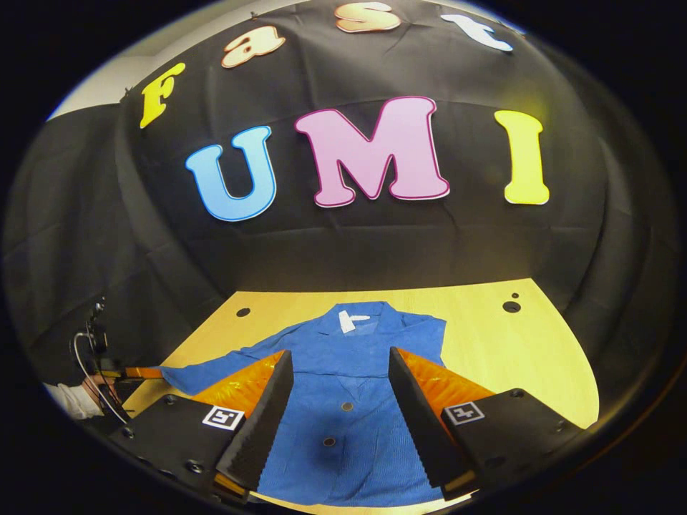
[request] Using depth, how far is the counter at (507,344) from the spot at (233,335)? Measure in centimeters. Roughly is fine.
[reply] 76
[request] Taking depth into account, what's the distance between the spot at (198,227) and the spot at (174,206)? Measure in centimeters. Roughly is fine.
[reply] 16
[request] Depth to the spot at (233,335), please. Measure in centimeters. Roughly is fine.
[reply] 62
